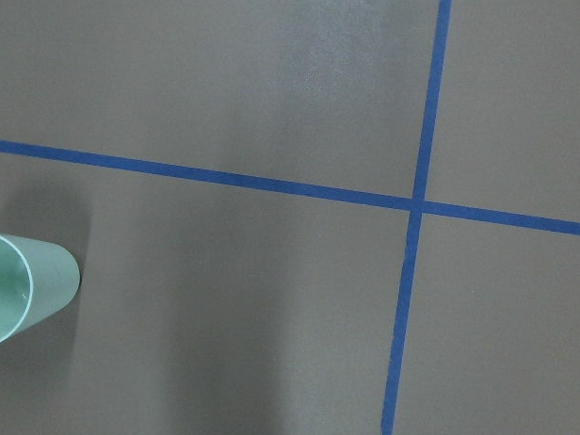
(1) Tell me if the spot at pixel (46, 72) is beyond 0.62 m from the camera.
Solution: No.
(2) Estimate depth: the spot at pixel (448, 45). Report lengths in meters.
Solution: 0.361 m.
(3) Estimate the true distance between the spot at pixel (46, 72) and the spot at pixel (76, 157). Report lengths in meters.
Solution: 0.079 m.
